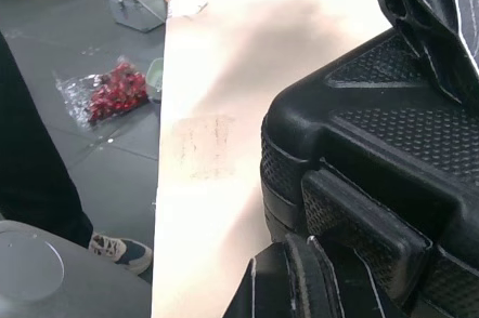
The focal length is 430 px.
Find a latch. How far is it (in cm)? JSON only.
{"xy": [363, 229], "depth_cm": 8.4}
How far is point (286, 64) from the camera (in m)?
0.23
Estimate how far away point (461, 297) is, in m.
0.07
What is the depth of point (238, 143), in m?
0.19
